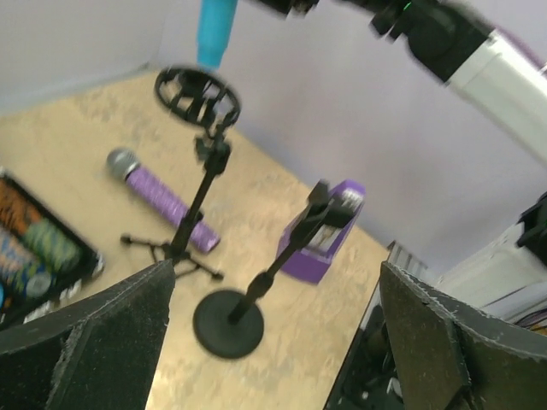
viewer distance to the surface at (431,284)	80.5 cm
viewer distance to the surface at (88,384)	8.7 cm
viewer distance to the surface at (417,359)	10.1 cm
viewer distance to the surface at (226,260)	63.6 cm
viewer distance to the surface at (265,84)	82.0 cm
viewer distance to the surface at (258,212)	73.9 cm
